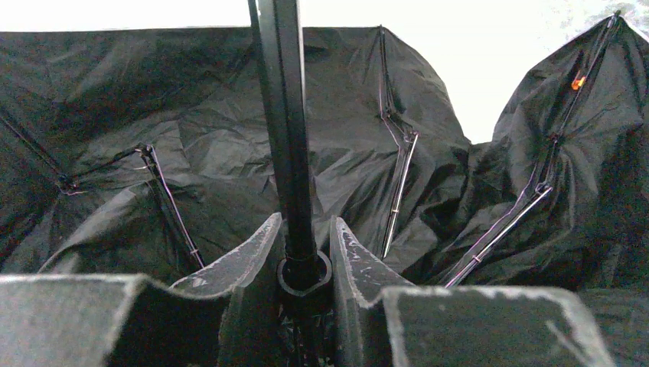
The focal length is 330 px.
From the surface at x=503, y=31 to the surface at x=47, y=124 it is 59 cm.
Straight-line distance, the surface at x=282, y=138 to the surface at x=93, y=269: 32 cm.
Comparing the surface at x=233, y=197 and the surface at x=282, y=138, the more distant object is the surface at x=233, y=197.
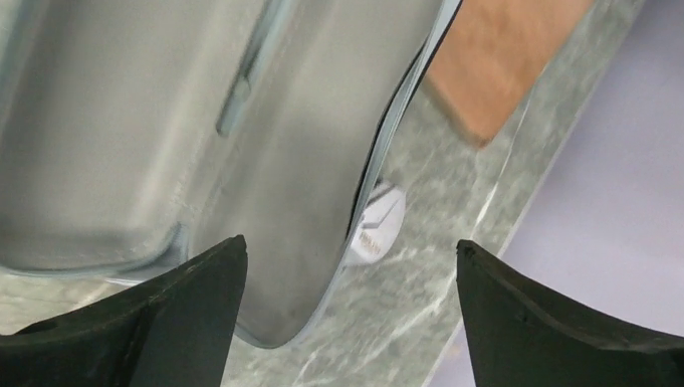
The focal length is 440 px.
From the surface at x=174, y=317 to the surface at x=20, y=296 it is 13 cm.
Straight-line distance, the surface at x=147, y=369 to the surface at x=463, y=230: 25 cm.
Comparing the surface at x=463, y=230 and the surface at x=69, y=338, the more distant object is the surface at x=463, y=230.
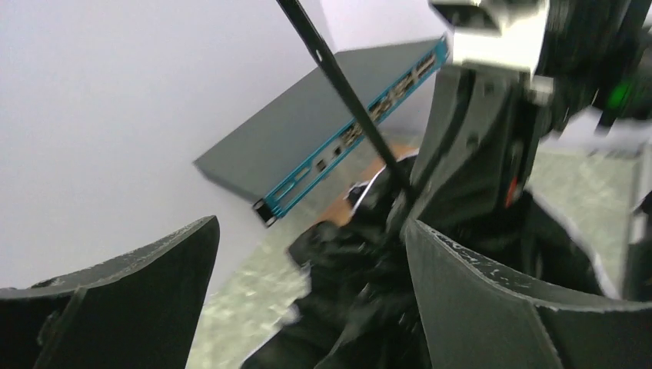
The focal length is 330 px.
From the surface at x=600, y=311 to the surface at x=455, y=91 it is 20 cm.
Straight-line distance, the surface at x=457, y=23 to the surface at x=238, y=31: 60 cm.
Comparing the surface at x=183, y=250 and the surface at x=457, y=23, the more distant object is the surface at x=457, y=23.
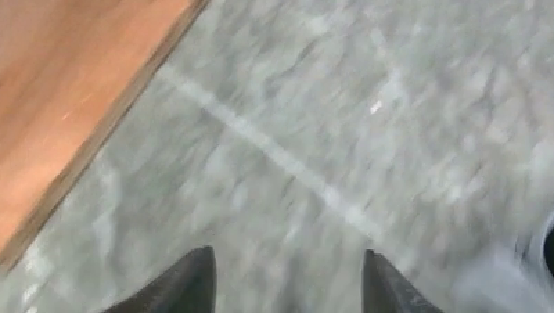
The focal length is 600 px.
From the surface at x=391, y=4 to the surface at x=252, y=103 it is 9 cm.
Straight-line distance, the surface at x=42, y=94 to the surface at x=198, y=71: 7 cm.
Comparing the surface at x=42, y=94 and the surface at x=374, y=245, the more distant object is the surface at x=42, y=94.
